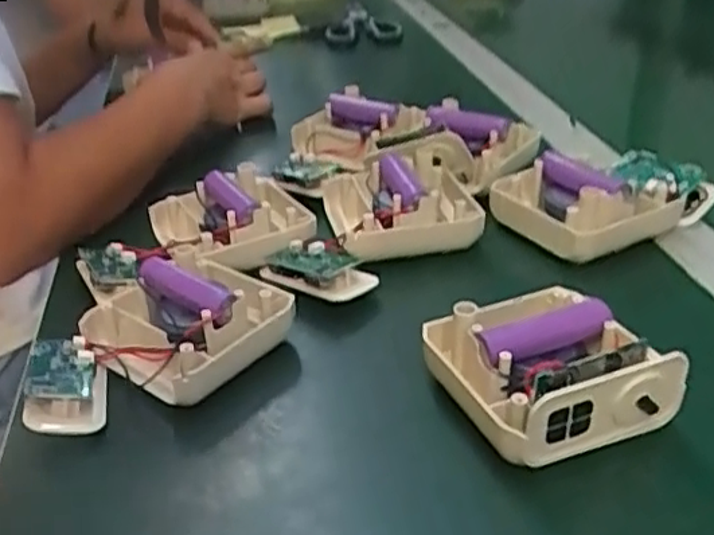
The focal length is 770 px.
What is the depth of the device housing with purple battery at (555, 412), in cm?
37.5
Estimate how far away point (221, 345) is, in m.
0.411
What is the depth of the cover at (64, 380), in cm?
40.6
